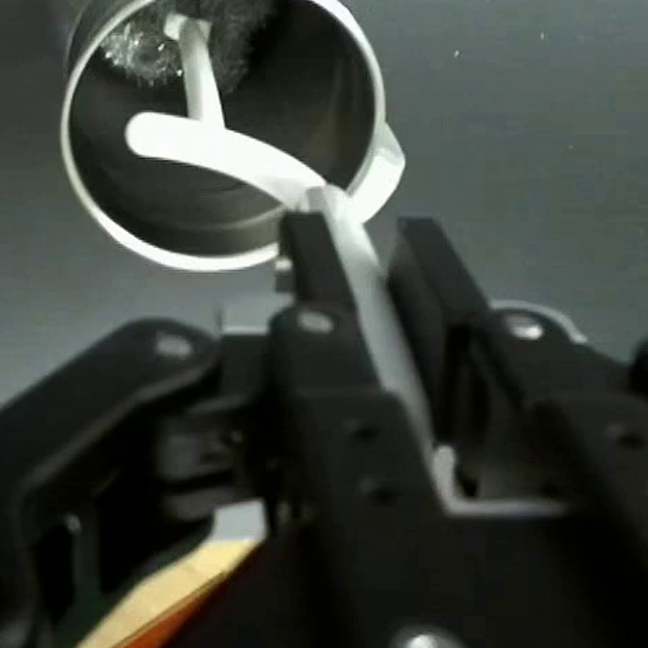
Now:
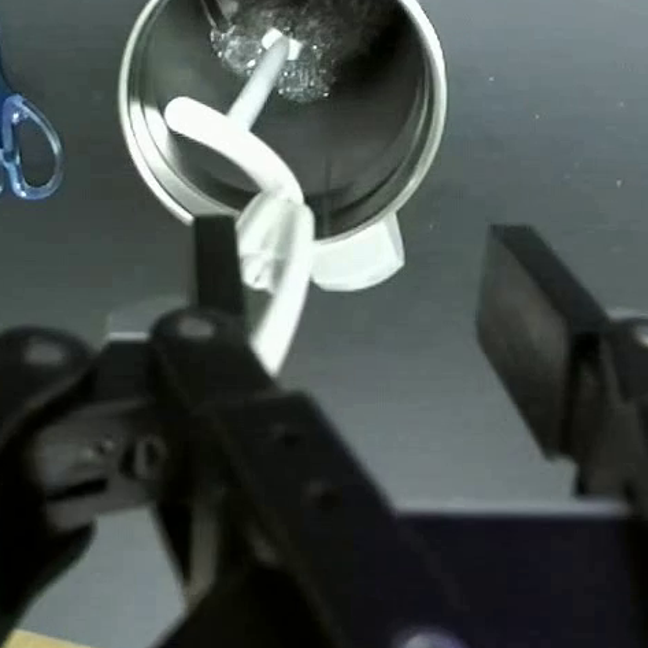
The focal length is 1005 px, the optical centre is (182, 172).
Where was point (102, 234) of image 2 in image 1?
out of view
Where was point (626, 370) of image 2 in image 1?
on the gripper
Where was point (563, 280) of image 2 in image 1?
on the gripper
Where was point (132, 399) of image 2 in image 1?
on the gripper
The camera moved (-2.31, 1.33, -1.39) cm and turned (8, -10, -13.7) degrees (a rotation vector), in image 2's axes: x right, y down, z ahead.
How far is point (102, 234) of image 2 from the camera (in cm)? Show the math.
Match in image 1: out of view, so can't triangulate
Depth ≈ 53.2 cm
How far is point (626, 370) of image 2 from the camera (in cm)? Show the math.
Match in image 1: it moves with the camera, so can't triangulate
Depth ≈ 11.8 cm
